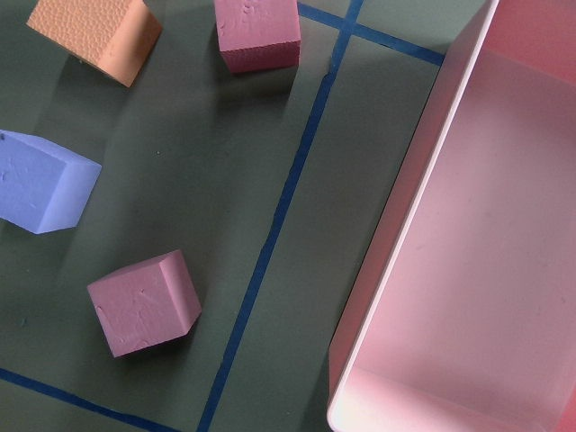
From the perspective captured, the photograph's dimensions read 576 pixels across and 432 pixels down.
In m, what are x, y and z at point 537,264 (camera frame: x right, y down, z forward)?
(0.219, 0.044, 0.367)

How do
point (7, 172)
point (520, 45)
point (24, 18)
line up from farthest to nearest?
1. point (24, 18)
2. point (520, 45)
3. point (7, 172)

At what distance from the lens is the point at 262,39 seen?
11.88 inches

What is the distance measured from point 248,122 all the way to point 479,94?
0.656 feet

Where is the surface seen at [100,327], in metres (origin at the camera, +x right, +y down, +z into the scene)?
(-0.170, 0.101, 0.375)

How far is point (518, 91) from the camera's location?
0.36 meters

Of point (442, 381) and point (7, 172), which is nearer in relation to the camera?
point (7, 172)

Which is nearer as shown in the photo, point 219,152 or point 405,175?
point 405,175

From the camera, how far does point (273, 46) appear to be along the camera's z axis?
0.31m

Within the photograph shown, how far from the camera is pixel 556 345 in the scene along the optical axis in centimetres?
37.2

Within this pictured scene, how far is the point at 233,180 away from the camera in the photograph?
366mm

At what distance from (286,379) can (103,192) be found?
234mm

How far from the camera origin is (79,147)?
0.36 m

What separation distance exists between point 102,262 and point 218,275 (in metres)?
0.10

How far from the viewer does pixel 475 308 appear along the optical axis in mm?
370

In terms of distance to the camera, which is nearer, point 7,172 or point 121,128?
point 7,172

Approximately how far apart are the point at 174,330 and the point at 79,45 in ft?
0.72

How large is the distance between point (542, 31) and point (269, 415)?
15.30 inches

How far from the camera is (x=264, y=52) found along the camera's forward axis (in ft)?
1.04

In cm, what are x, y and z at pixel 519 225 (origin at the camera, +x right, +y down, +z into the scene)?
(20.2, 0.9, 36.5)

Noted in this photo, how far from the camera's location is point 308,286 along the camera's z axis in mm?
372

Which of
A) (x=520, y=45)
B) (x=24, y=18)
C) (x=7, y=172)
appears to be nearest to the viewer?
(x=7, y=172)

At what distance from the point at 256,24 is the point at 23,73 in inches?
8.52
